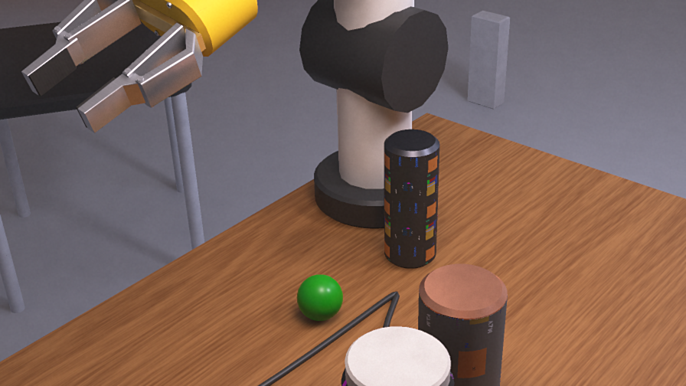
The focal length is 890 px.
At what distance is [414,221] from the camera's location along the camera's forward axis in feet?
2.818

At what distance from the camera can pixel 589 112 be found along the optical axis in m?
2.535

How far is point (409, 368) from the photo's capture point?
1.894ft

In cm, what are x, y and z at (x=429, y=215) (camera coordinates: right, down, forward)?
(8.4, 2.2, 86.3)

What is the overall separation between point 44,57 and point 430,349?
36.8cm

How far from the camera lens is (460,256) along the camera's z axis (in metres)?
0.909

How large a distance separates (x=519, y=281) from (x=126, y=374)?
0.381 meters

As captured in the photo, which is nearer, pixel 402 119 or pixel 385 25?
pixel 385 25

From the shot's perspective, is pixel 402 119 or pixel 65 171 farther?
pixel 65 171

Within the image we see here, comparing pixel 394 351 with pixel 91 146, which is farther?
pixel 91 146

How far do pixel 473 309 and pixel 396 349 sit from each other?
79 millimetres

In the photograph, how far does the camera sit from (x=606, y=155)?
231.3cm

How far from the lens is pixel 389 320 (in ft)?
2.676

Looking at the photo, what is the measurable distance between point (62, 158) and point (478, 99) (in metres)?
1.179

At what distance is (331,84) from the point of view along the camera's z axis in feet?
3.047

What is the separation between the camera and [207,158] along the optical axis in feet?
7.746

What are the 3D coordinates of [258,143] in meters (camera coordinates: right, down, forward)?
(-0.231, -0.135, 2.424)

